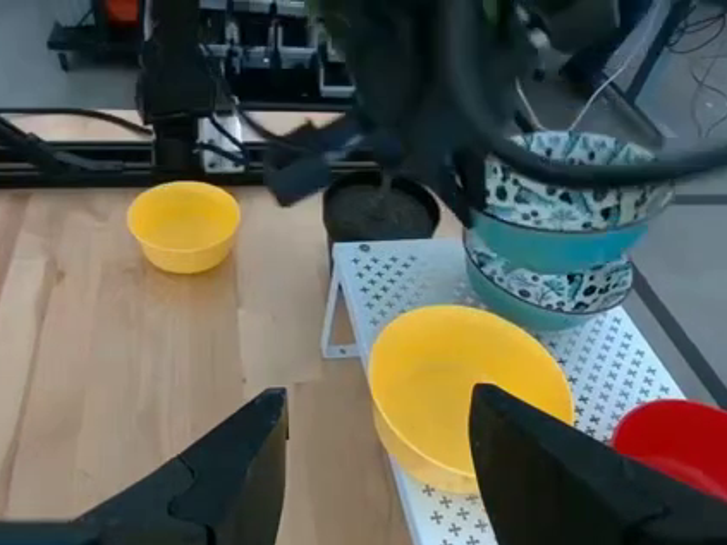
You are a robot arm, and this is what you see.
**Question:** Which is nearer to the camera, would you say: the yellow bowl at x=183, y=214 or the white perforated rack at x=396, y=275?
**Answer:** It looks like the white perforated rack is nearer.

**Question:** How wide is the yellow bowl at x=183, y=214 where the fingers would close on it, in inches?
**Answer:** 4.5 inches wide.

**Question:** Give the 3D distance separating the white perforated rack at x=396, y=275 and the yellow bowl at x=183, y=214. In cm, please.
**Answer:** Close to 30.9 centimeters.

